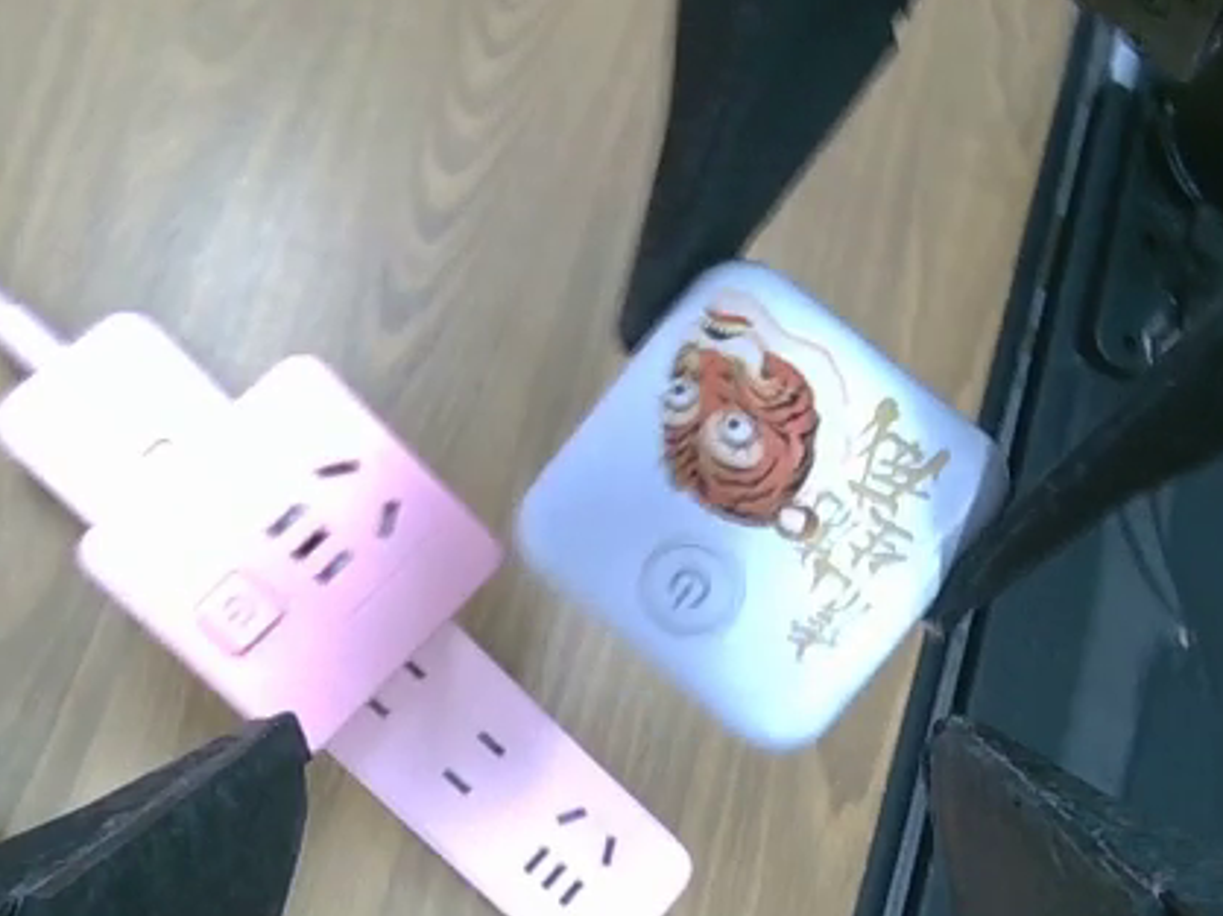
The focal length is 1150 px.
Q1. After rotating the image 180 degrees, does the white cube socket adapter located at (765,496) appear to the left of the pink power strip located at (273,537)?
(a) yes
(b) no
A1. a

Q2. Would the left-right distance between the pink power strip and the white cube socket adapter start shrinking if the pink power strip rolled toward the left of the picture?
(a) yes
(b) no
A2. b

